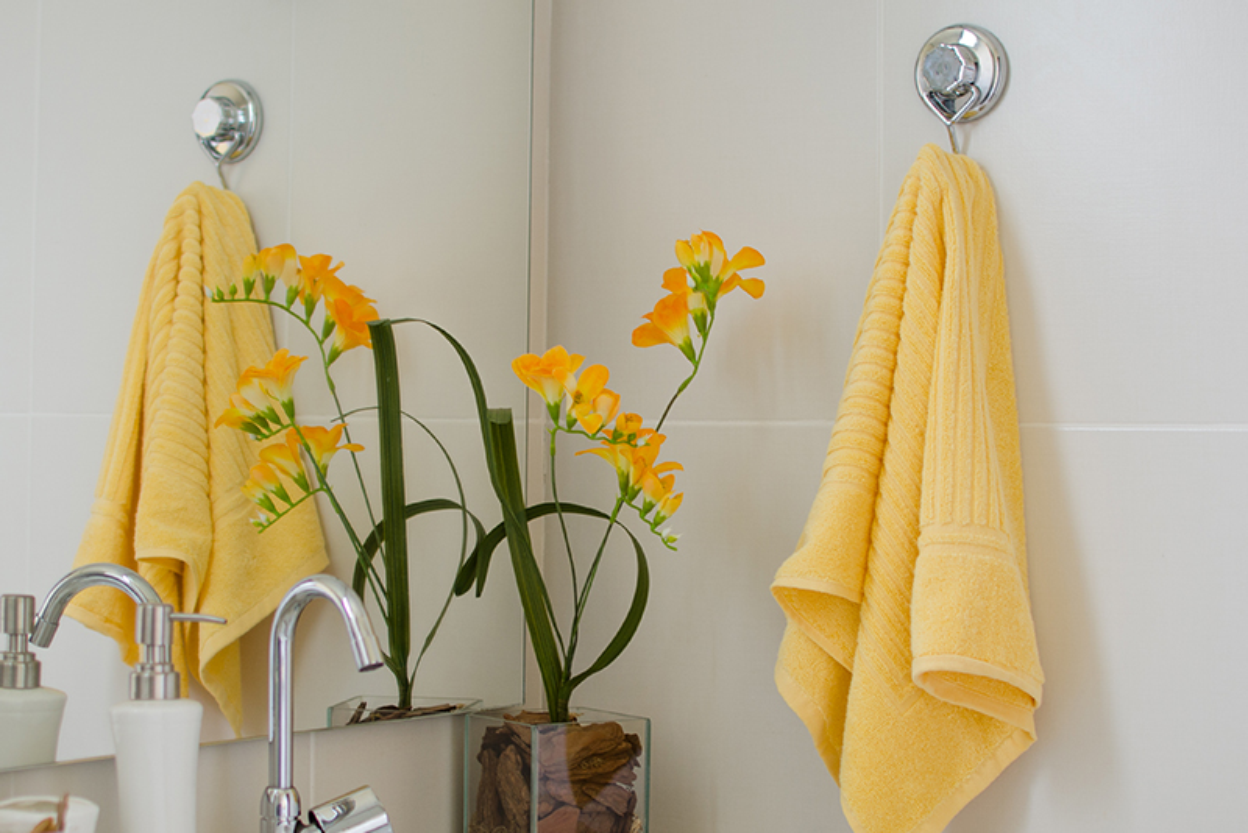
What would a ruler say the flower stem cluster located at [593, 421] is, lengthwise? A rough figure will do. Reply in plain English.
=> I'd say 145mm.
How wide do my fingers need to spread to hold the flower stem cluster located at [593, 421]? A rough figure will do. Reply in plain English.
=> The flower stem cluster located at [593, 421]: about 71mm.
